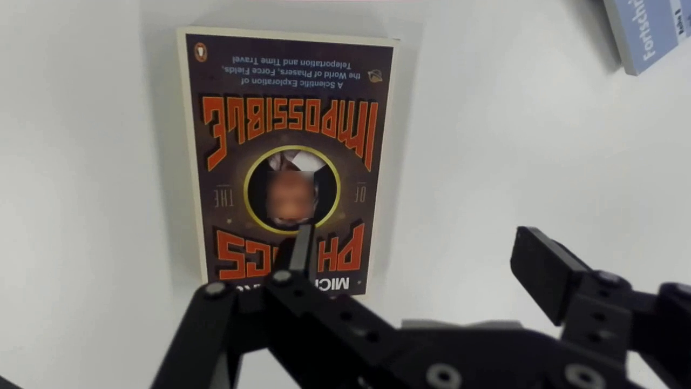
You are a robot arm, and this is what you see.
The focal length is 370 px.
* **distance from camera to the spot at pixel (428, 123):** 10.8 inches
* **the spot at pixel (130, 168) distance from lens:** 10.1 inches
* **measured distance the spot at pixel (346, 25) to the spot at pixel (65, 106):** 7.3 inches
* **farther item, the spot at pixel (65, 106) vs the spot at pixel (91, 244):** the spot at pixel (91, 244)
* **real distance the spot at pixel (452, 196) to the spot at pixel (55, 58):** 11.3 inches
* **the spot at pixel (91, 244) to the spot at pixel (428, 123) straight line:** 10.5 inches
